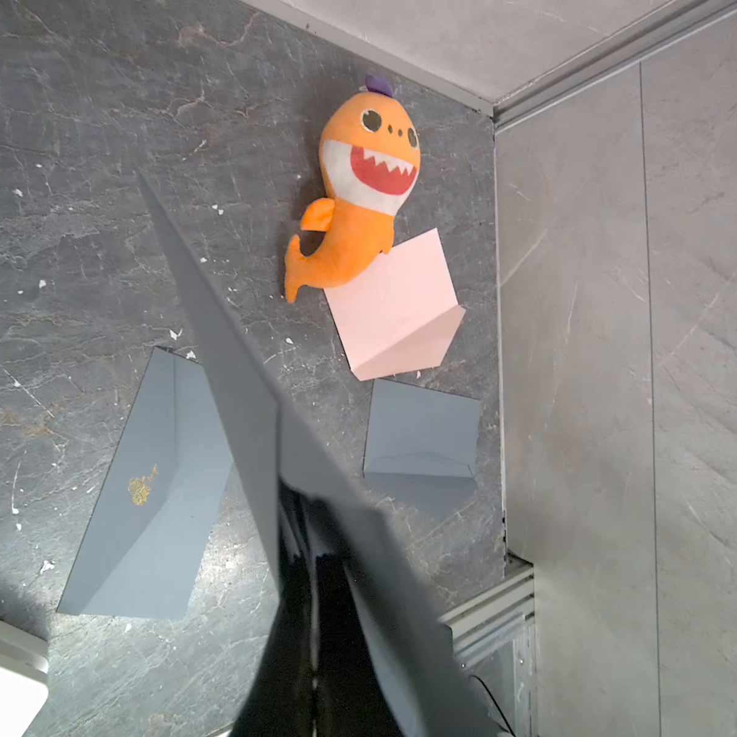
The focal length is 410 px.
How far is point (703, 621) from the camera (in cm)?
52.8
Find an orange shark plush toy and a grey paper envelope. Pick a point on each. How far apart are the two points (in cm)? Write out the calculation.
Orange shark plush toy: pixel (368, 136), depth ≈ 42.0 cm
Grey paper envelope: pixel (151, 523), depth ≈ 38.1 cm
Difference in the image plane ≈ 40.9 cm
Depth difference = 42.0 - 38.1 = 3.9 cm
Distance = √(difference in the image plane² + depth difference²) = √(40.9² + 3.9²) = 41.1 cm
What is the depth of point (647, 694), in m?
0.58
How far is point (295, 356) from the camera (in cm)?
46.6
